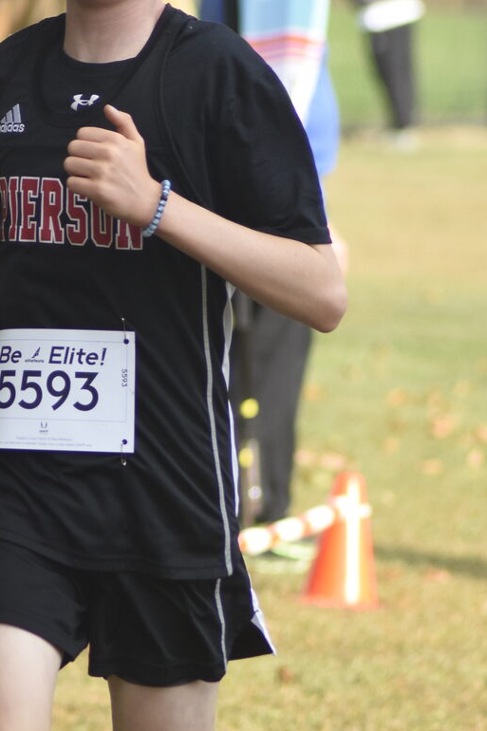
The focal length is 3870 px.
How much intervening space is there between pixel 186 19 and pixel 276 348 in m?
8.29

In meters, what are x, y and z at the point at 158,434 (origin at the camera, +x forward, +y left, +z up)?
(6.17, 0.14, -0.11)

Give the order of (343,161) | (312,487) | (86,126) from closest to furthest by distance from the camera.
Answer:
1. (86,126)
2. (312,487)
3. (343,161)

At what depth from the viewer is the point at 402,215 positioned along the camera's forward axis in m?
36.2

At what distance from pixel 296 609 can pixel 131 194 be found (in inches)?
312

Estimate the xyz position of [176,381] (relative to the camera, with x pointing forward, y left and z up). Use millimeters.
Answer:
(6203, 108, -25)

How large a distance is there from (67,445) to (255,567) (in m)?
8.77

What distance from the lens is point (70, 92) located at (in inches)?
249

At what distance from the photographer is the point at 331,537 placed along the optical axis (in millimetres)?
13578

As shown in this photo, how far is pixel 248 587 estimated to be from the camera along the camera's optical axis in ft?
21.0

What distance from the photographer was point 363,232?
3409 cm

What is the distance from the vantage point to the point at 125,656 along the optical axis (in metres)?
6.12

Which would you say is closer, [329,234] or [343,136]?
[329,234]

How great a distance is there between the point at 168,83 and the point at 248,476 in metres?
8.01

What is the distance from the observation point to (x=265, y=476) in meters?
15.0

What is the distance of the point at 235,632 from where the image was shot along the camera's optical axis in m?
6.35

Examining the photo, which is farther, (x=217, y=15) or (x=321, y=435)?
(x=321, y=435)

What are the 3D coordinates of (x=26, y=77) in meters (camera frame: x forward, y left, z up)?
(6.44, 0.36, 0.48)

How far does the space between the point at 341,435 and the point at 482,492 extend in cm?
243

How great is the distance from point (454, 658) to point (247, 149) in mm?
6706

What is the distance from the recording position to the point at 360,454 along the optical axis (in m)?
18.9

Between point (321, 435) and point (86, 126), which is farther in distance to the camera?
point (321, 435)

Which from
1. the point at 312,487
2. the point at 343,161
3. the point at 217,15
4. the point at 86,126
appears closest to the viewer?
the point at 86,126
